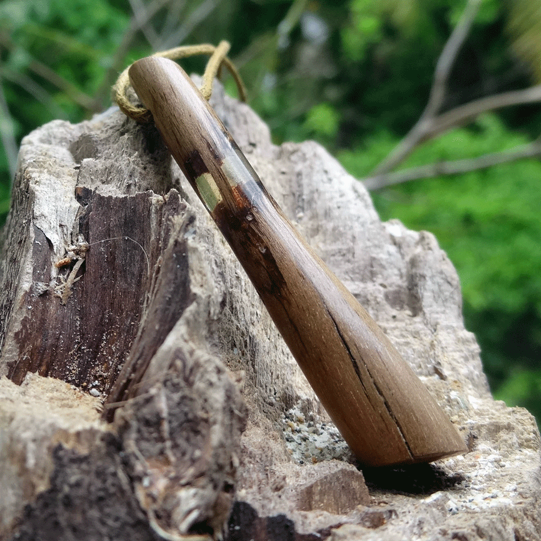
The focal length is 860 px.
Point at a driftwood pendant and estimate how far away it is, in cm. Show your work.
Location: (297, 288)
Endpoints: (141, 59), (421, 459)
Span in pixels = √((421 − 141)² + (459 − 59)²) = 488 px
Real span ≈ 6.2 cm
Distance = focal length × real span ÷ span in pixels = 860 × 6.2 ÷ 488 = 10.9 cm
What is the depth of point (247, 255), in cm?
11.1
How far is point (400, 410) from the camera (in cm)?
10.5
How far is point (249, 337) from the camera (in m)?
0.123
